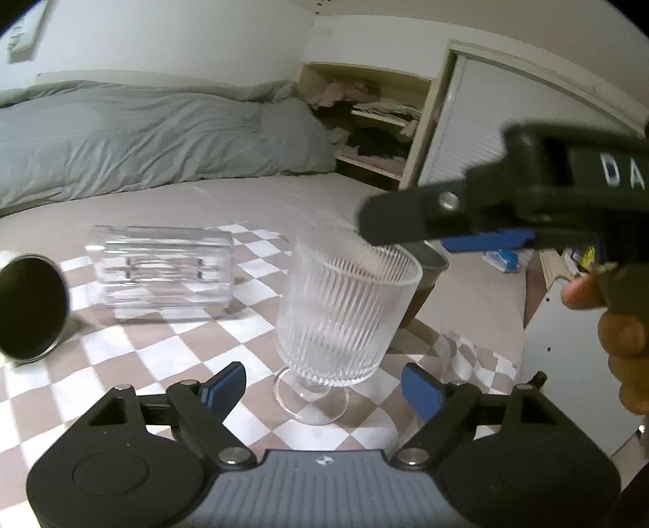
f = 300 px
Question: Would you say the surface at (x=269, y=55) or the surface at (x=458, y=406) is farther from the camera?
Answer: The surface at (x=269, y=55)

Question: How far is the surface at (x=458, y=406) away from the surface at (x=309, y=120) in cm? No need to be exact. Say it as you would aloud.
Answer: One hundred fifty-four centimetres

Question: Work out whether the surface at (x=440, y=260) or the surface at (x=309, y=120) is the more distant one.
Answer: The surface at (x=309, y=120)

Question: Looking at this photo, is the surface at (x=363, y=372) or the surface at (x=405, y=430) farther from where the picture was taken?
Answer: The surface at (x=405, y=430)

